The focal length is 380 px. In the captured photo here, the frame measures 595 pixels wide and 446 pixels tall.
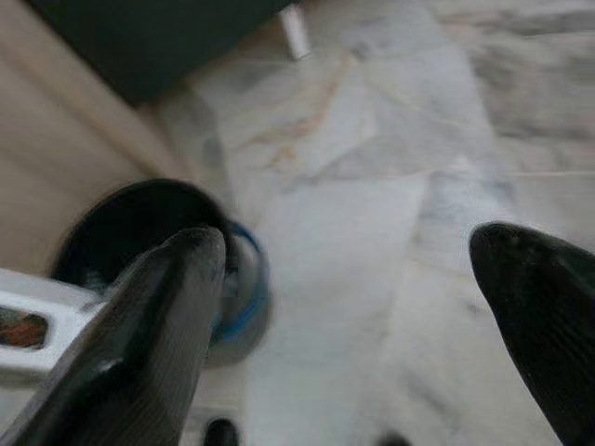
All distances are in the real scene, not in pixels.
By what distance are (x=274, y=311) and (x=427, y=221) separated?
1.149 feet

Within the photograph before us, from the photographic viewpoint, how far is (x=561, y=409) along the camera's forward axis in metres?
0.069

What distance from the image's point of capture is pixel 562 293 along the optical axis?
0.066 meters

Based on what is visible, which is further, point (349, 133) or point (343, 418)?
point (349, 133)

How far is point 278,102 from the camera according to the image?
925 mm

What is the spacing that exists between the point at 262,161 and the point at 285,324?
1.227ft

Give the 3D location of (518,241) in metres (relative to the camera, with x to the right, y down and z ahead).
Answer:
(0.047, 0.005, 0.079)

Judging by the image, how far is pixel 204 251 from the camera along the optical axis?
0.086 meters

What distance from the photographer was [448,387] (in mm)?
621

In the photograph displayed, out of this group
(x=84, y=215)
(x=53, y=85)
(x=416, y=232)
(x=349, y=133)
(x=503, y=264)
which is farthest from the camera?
(x=349, y=133)

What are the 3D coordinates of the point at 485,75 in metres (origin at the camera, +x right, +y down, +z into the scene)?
(0.427, -0.321, 0.846)

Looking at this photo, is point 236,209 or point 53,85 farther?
point 236,209

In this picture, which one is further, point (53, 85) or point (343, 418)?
point (343, 418)

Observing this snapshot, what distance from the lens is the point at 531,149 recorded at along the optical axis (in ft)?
2.584

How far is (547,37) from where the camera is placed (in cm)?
84.8

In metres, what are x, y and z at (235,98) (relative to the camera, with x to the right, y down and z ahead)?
(-0.152, -0.303, 0.958)

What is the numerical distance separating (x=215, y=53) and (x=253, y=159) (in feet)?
0.785

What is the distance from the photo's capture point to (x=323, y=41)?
960mm

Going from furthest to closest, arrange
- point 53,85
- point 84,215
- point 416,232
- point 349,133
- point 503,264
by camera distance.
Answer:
1. point 349,133
2. point 416,232
3. point 84,215
4. point 53,85
5. point 503,264

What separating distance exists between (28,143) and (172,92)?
59.2 cm

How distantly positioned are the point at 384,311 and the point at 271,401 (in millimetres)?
260

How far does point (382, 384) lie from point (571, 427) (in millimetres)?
636

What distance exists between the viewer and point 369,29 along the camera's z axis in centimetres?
94.0
